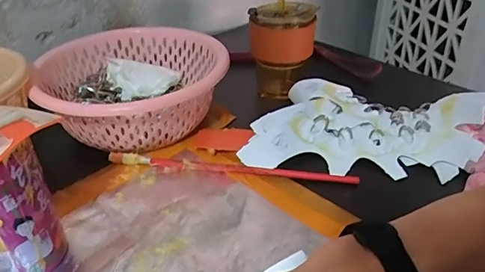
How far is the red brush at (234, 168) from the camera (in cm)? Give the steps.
Edge pixels: (108, 156), (360, 179)
Real size parallel to the image plane ≈ 26.6 cm
Apparent size = √((360 - 108)² + (179 - 156)²) = 253 px
Focal length ≈ 420 px
Depth = focal length · real size / apparent size = 420 · 26.6 / 253 = 44.2 cm
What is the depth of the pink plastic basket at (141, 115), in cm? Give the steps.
Edge pixels: (34, 66), (229, 66)
Real size parallel to the image plane ≈ 24.3 cm
Apparent size = 229 - 34 = 195 px
Depth = focal length · real size / apparent size = 420 · 24.3 / 195 = 52.3 cm
